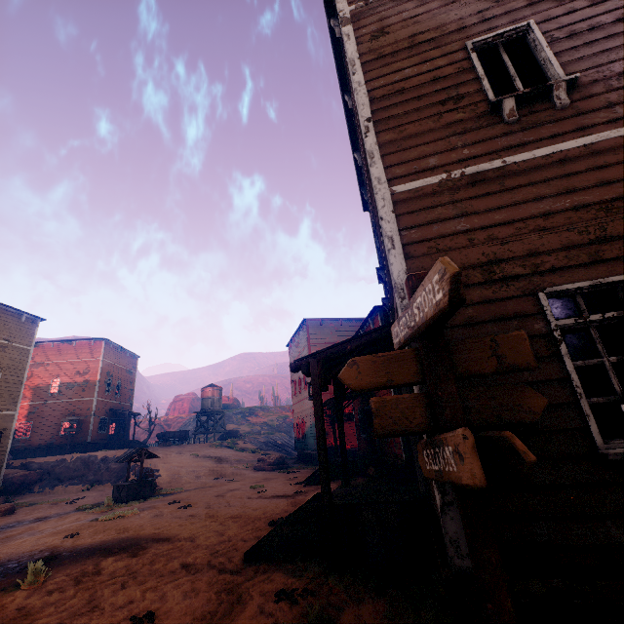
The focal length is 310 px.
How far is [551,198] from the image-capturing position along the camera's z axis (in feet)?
11.3

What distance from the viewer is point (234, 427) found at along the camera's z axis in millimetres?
47719

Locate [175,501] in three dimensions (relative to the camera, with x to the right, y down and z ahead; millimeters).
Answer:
(-5633, 7854, 12922)

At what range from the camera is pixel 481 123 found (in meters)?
3.97

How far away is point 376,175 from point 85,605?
26.1ft

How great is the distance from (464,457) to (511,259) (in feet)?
8.49

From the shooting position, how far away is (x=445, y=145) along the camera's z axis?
400 centimetres

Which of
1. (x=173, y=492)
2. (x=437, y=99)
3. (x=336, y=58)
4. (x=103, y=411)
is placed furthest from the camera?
(x=103, y=411)

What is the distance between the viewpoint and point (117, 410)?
110 ft

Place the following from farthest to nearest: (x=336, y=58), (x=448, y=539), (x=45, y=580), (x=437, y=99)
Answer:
1. (x=336, y=58)
2. (x=45, y=580)
3. (x=437, y=99)
4. (x=448, y=539)

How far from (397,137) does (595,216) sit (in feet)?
8.09

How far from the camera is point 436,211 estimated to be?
3.75m

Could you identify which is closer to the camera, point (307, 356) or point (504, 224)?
point (504, 224)

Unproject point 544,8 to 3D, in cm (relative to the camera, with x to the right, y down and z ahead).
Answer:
(320, -418, 429)

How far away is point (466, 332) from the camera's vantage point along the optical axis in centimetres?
321

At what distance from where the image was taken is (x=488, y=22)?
448 cm

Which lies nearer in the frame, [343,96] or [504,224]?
[504,224]

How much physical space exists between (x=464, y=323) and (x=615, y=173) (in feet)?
7.56

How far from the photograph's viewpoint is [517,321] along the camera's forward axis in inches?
123

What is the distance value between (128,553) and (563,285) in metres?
9.94

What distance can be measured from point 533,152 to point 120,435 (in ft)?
140

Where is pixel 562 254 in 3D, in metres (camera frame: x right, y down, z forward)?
(2.57, -0.59, 3.21)
